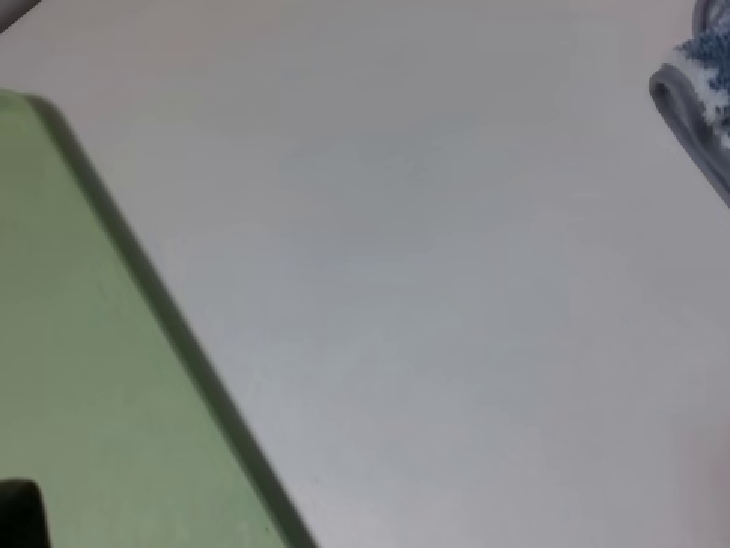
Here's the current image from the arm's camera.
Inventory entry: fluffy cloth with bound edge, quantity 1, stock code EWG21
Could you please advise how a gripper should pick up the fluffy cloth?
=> Gently pinch its bound edge
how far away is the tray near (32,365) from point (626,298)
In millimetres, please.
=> around 294mm
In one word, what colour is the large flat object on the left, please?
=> Green
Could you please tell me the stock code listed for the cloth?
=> EWG21
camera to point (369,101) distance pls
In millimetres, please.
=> around 442mm
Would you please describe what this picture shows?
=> A pale, smooth surface has a flat green object with a raised edge on the left and part of a fluffy blue and white cloth with a grey hem at the top right.
